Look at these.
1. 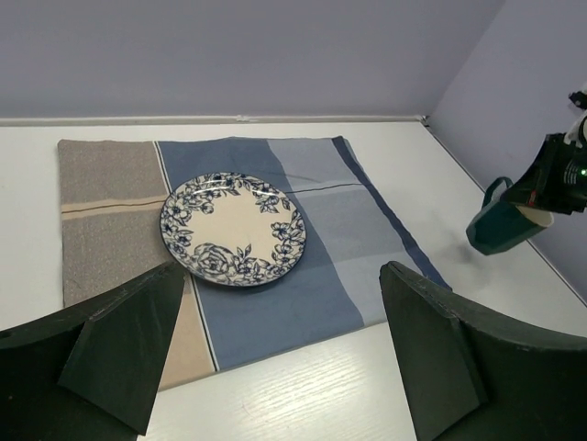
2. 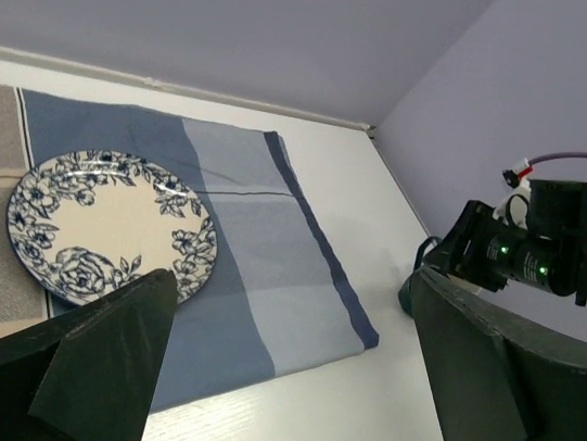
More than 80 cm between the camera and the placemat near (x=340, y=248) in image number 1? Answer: nope
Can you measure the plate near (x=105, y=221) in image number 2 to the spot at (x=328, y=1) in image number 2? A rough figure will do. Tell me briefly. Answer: Looks like 48 cm.
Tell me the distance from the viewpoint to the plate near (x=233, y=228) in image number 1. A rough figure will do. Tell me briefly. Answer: About 54 cm.
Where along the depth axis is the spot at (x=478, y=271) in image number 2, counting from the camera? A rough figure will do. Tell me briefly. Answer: Estimated at 52 cm.
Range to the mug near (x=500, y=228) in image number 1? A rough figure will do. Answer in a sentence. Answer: The depth is 55 cm.
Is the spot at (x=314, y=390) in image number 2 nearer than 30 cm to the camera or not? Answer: nope
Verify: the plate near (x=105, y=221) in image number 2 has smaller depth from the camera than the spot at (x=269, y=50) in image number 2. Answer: yep
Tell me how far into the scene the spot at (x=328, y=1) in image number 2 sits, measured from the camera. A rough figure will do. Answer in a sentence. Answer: It's 68 cm away.
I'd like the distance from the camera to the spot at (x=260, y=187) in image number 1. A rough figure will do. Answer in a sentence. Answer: That's 60 cm.
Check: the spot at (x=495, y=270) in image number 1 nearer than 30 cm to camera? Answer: nope
